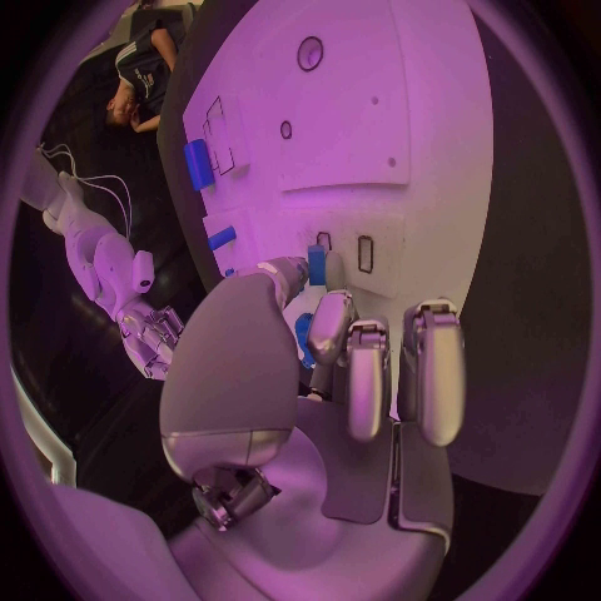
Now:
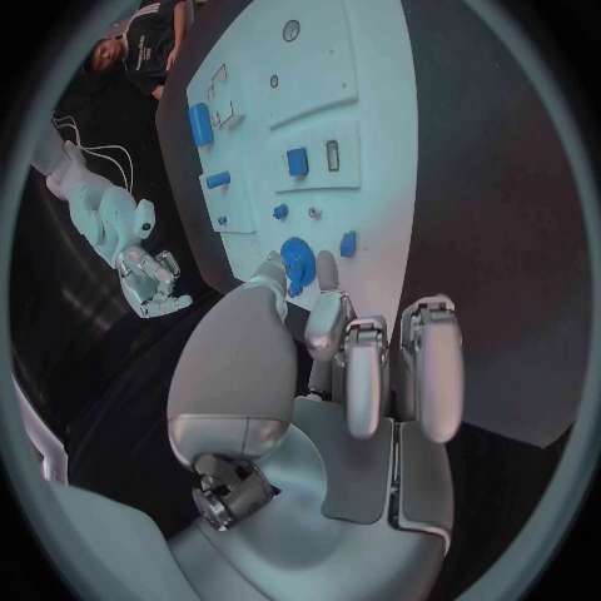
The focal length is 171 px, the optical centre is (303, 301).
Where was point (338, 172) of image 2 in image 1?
[371, 274]
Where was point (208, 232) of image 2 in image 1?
[216, 271]
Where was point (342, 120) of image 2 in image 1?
[383, 209]
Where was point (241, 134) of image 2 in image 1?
[246, 187]
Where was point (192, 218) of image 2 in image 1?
[198, 252]
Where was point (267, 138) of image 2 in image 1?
[279, 201]
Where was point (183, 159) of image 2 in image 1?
[186, 192]
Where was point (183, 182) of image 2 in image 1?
[187, 214]
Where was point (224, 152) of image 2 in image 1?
[228, 201]
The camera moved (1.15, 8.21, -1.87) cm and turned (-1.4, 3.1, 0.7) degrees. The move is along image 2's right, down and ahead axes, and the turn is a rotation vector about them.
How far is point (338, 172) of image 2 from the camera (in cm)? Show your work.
Same point in image 1: (371, 274)
Lens distortion: too large to triangulate
Estimated depth: about 14.8 cm
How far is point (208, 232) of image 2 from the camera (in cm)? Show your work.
Same point in image 1: (216, 271)
Lens distortion: too large to triangulate
Estimated depth: about 40.2 cm
